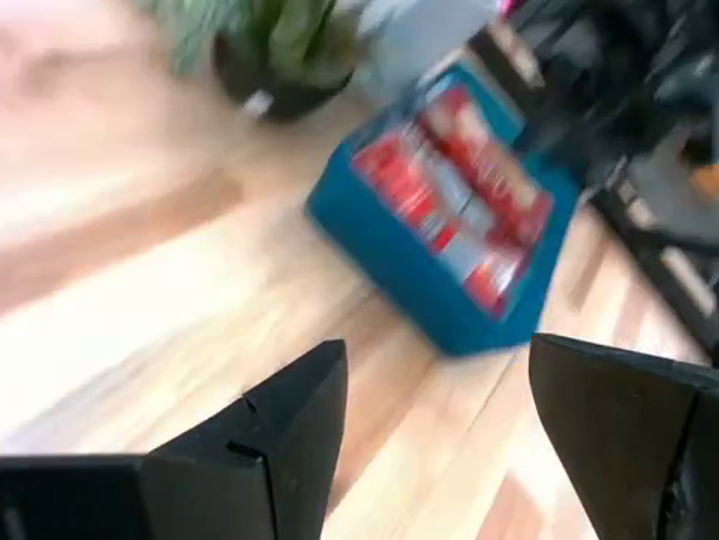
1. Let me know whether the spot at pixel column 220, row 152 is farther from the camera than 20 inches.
No.
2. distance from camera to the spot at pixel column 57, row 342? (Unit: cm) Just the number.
23.0
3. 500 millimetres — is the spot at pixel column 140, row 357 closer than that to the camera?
Yes.
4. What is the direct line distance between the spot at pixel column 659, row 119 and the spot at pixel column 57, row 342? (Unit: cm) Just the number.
38.5
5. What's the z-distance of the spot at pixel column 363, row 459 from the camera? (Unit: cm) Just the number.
28.7
